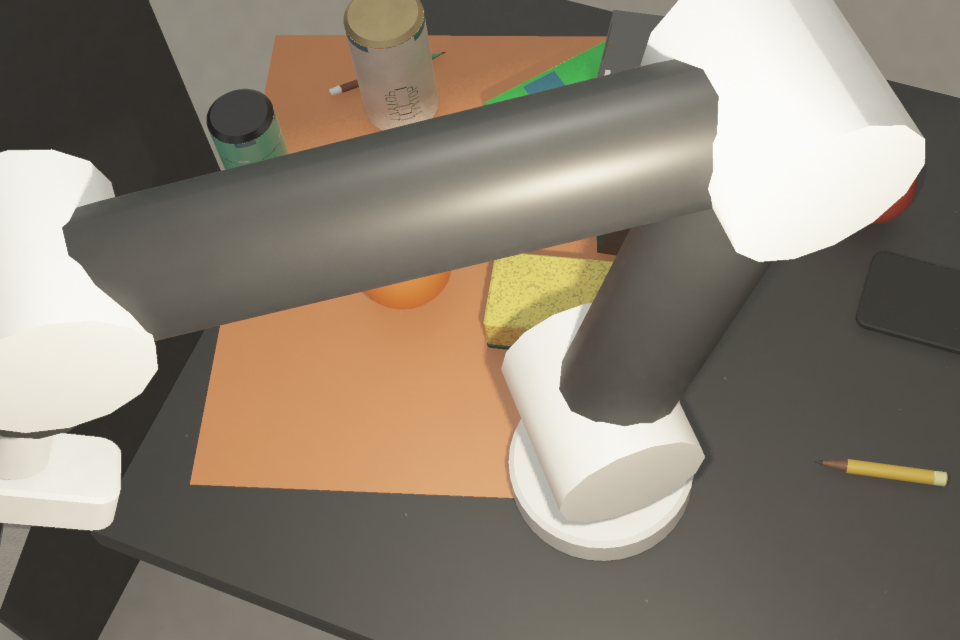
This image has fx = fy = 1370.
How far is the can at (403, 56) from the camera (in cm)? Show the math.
Real size ≈ 6.4 cm
Endpoints: (355, 68), (430, 50)
Apparent size = √((430 - 355)² + (68 - 50)²) = 77 px
Distance = focal length · real size / apparent size = 1370 · 6.4 / 77 = 113.9 cm
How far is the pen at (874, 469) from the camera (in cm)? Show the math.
Real size ≈ 9.4 cm
Endpoints: (814, 461), (946, 479)
Apparent size = √((946 - 814)² + (479 - 461)²) = 133 px
Distance = focal length · real size / apparent size = 1370 · 9.4 / 133 = 96.8 cm
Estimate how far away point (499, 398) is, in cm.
106.6
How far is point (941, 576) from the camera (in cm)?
97.1
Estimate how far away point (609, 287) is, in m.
0.810
